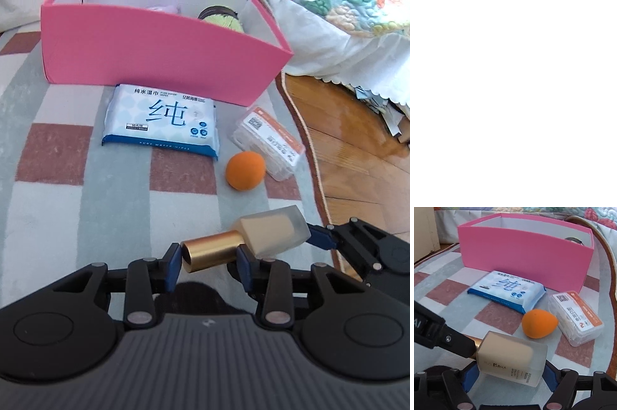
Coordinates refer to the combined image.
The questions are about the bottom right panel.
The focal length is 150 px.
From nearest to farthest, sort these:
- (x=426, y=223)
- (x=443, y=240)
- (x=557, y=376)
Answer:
(x=557, y=376)
(x=426, y=223)
(x=443, y=240)

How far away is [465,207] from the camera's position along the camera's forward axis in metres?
0.429

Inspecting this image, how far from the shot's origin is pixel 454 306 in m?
0.247

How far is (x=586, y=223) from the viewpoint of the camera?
0.348 meters

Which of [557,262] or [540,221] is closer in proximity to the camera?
[557,262]

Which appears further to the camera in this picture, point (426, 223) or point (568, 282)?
point (426, 223)

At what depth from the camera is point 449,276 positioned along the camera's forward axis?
32.1 centimetres

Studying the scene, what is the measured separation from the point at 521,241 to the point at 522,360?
214 millimetres

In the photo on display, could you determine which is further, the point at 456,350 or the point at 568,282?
the point at 568,282

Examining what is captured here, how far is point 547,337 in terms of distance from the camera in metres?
0.209

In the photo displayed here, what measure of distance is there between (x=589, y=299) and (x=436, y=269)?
37.2 cm

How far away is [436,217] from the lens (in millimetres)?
450

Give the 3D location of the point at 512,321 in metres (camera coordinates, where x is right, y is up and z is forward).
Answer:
(-0.005, -0.020, 0.228)

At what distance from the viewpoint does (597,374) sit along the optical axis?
3.05 inches

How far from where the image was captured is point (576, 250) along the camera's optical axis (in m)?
0.221

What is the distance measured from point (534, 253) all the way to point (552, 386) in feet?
0.739

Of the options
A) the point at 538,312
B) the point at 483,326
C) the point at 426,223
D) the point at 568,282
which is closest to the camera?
the point at 538,312

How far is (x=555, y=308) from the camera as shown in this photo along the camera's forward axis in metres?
0.225

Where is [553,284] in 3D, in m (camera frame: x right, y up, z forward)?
(0.074, 0.048, 0.286)

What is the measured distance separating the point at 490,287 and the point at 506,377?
0.173 meters

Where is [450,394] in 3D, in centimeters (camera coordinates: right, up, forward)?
(-3.0, -3.9, 5.7)

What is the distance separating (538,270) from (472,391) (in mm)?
232

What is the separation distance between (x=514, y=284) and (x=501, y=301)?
4.2 centimetres
